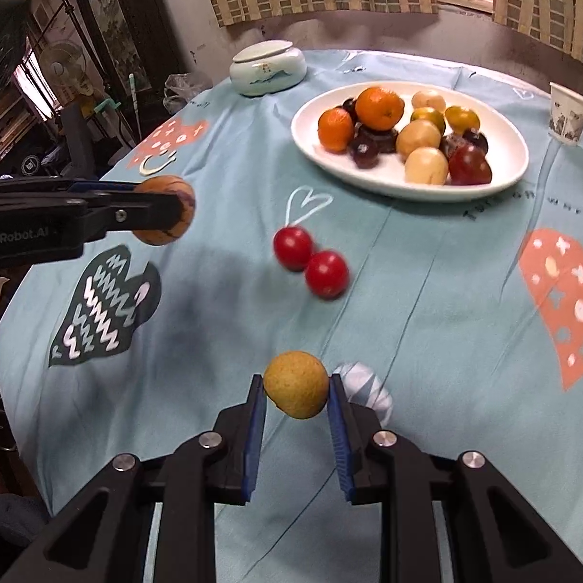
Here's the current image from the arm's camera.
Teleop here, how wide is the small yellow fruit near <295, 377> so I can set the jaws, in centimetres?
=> 2.3 cm.
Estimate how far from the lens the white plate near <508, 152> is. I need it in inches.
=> 8.5 in.
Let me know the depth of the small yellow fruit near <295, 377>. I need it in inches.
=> 4.1 in.
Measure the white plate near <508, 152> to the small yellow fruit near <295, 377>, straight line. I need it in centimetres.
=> 31.1 cm.
